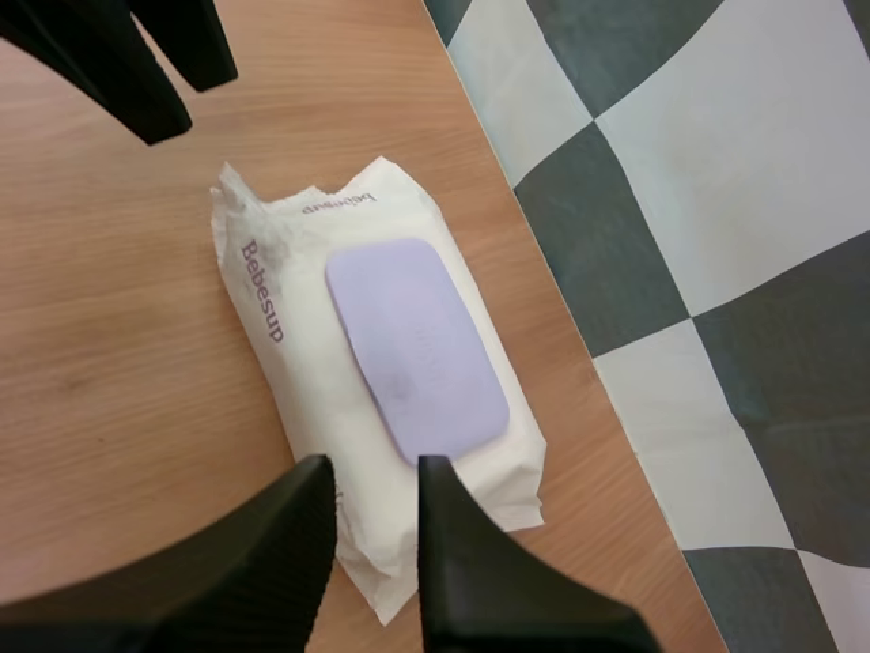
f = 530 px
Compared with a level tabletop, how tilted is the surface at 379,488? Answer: 21 degrees.
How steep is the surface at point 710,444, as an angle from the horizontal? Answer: 89 degrees.
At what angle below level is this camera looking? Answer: 56 degrees.
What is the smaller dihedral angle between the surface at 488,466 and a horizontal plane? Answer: 13 degrees.
